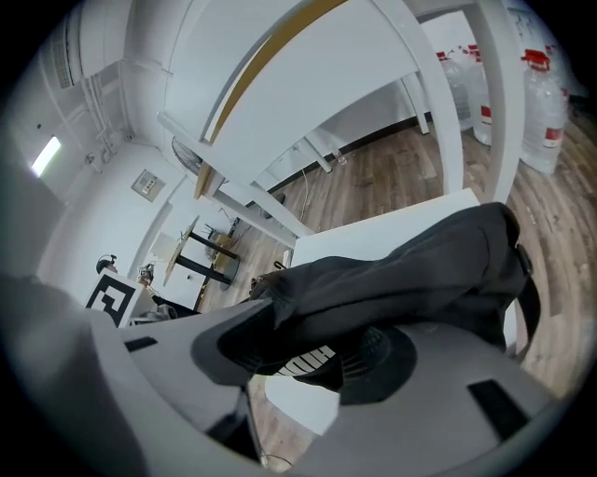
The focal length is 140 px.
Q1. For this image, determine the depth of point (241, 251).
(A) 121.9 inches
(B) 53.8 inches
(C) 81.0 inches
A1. C

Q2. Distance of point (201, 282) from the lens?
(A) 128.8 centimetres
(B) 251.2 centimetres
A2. B

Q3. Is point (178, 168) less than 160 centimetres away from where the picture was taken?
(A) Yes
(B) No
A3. B

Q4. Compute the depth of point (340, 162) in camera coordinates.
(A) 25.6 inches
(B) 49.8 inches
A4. B

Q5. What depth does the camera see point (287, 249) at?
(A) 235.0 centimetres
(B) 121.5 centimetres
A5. B

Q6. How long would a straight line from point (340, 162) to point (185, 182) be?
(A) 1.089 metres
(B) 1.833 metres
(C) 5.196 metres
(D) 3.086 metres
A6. D

